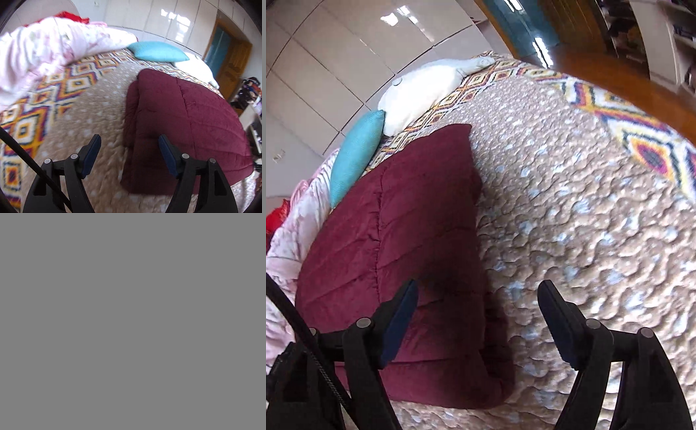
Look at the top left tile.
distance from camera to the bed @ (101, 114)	217 millimeters
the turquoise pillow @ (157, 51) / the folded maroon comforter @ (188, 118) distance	591 millimeters
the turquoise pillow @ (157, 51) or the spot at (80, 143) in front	The spot at (80, 143)
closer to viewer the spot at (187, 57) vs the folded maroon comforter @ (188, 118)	The folded maroon comforter @ (188, 118)
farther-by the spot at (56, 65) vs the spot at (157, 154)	185 millimeters
